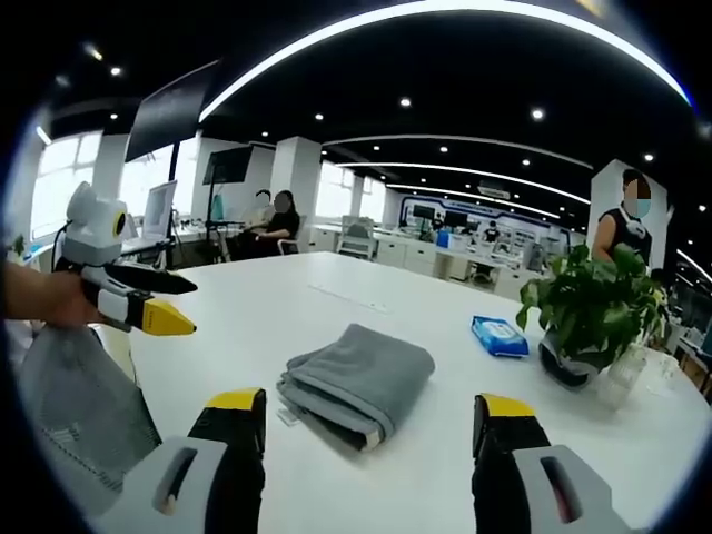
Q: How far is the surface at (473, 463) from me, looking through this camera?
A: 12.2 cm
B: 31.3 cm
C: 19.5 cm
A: C: 19.5 cm
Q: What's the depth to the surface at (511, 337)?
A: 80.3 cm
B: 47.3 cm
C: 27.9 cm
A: B: 47.3 cm
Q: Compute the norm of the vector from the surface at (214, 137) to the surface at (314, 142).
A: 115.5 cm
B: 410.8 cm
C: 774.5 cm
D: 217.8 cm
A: D: 217.8 cm
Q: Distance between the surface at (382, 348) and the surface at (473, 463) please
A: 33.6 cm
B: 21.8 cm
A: B: 21.8 cm
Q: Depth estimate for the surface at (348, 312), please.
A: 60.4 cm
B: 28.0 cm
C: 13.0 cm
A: A: 60.4 cm
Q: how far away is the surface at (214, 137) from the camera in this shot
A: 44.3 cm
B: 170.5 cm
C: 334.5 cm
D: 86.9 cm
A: C: 334.5 cm
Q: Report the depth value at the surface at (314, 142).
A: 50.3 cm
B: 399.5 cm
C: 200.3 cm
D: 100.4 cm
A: B: 399.5 cm
